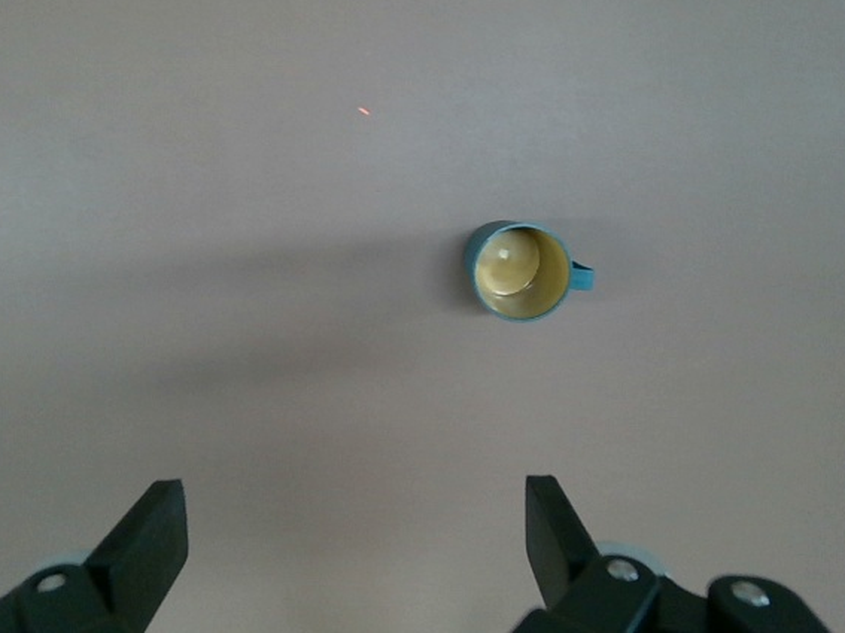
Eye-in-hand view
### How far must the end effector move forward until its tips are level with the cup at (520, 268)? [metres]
Roughly 0.403m

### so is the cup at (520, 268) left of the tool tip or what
No

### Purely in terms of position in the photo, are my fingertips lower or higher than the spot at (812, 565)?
Higher

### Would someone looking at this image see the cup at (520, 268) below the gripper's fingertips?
No

